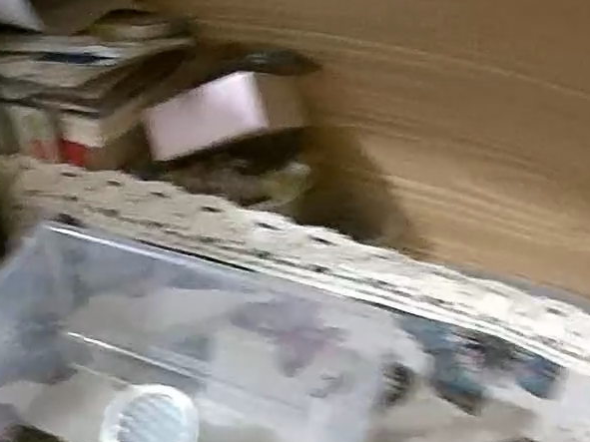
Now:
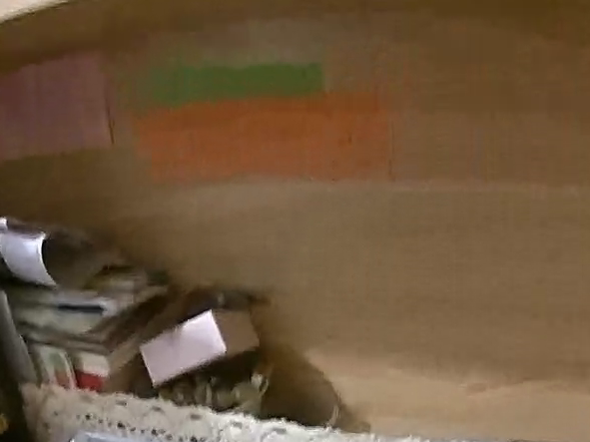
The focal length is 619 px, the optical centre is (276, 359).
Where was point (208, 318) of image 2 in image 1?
[240, 82]
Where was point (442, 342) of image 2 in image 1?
[546, 162]
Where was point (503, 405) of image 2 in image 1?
out of view
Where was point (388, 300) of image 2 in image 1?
[486, 94]
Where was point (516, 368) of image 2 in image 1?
out of view
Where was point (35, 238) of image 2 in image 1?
out of view
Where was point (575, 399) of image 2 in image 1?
out of view
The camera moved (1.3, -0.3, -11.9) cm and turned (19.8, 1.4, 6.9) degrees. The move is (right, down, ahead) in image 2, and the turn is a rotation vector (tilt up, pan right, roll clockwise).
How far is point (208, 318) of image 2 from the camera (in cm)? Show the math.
Match in image 1: (240, 82)
Lens distortion: too large to triangulate
Depth ≈ 46.1 cm
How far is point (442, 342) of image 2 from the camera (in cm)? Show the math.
Match in image 1: (546, 162)
Lens distortion: too large to triangulate
Depth ≈ 47.5 cm
